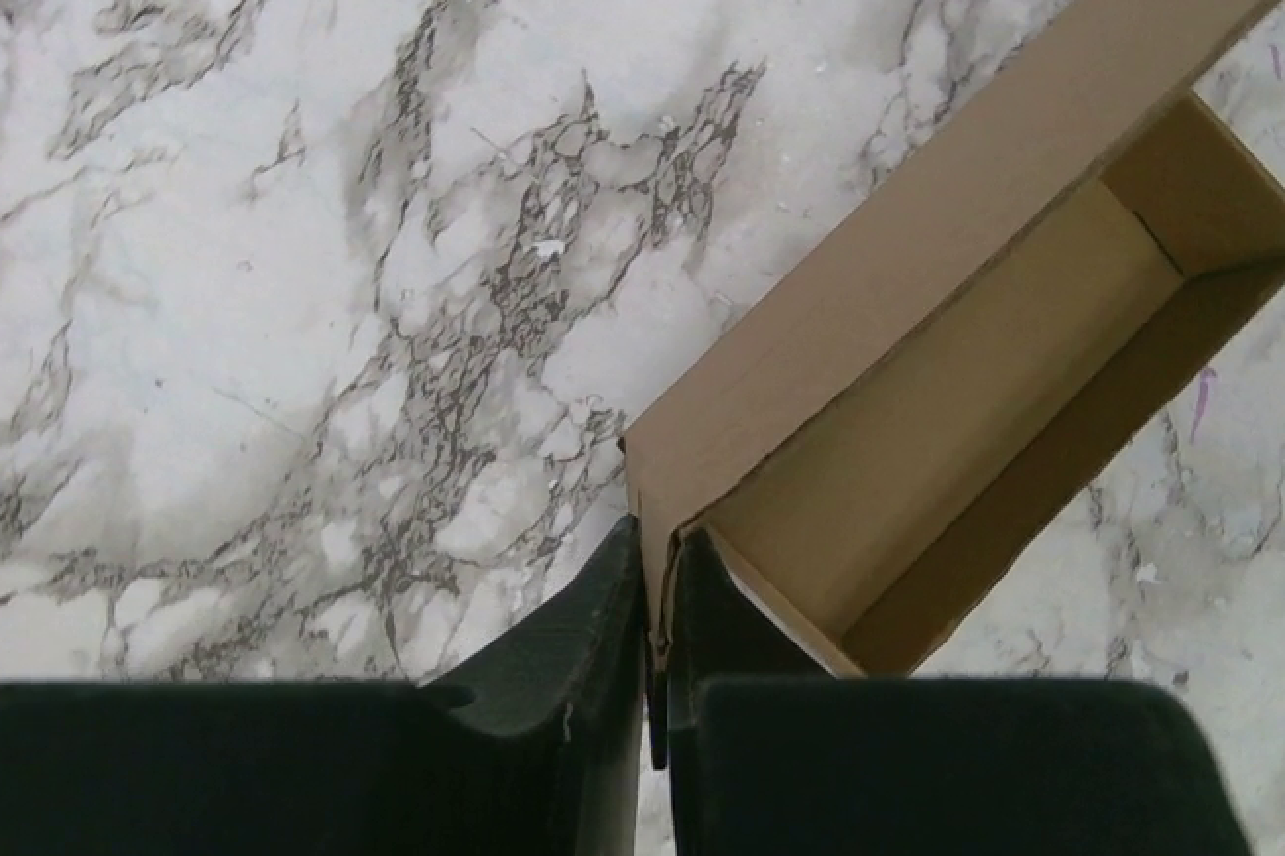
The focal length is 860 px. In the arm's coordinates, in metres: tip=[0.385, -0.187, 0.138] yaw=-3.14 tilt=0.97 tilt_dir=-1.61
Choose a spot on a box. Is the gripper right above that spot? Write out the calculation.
Box: pixel (906, 408)
Going straight down, the gripper lands at: (650, 524)
Gap right in the image ≈ 0.080 m
Gap up in the image ≈ 0.037 m
Image right, in the arm's axes = (cos(yaw), sin(yaw)) = (cos(-3.14), sin(-3.14)) = (-1.000, -0.002)
Image up, in the arm's axes = (-sin(yaw), cos(yaw)) = (0.002, -1.000)
Move = gap right * image right + gap up * image up = 0.080 * (-1.000, -0.002) + 0.037 * (0.002, -1.000) = (-0.080, -0.037) m
Goal = tip + move = (0.385, -0.187) + (-0.080, -0.037) = (0.305, -0.224) m
Distance to move = sqrt((-0.080)^2 + (-0.037)^2) = 0.088 m
Lined up (within 0.02 m)? 0.088 >= 0.02, so no
